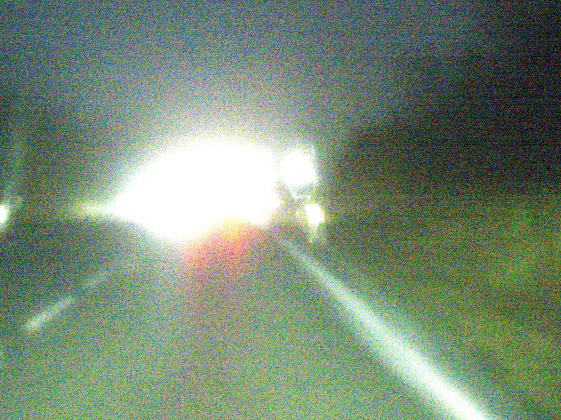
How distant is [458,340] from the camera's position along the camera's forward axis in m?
14.5

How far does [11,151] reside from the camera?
5157 cm

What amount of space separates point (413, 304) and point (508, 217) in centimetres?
1619

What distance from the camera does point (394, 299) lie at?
1982cm

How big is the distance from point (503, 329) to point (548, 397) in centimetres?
465

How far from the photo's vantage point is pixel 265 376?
445 inches

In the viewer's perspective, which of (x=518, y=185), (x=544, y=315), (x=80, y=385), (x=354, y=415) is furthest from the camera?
(x=518, y=185)

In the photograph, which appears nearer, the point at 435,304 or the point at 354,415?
the point at 354,415

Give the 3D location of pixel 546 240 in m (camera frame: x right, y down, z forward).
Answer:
(5.19, 0.59, 27.58)

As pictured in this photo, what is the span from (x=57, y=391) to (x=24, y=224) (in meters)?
32.4

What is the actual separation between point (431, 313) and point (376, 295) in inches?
88.1

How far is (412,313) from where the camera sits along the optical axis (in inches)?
701

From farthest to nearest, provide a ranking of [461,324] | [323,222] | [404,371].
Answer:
[323,222] > [461,324] > [404,371]

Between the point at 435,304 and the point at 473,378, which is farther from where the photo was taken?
the point at 435,304

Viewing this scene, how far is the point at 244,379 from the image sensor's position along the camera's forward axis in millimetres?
10890

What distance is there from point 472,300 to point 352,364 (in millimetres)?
7823

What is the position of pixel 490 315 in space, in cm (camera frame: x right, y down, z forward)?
(261, 130, 1751)

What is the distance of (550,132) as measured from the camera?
106ft

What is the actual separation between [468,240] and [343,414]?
25.2 metres

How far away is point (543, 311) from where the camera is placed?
19.0m

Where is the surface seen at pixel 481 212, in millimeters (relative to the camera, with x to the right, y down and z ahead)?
(5292, 73, 37199)

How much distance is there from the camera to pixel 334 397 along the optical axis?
10231 millimetres

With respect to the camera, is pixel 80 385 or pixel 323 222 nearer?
pixel 80 385
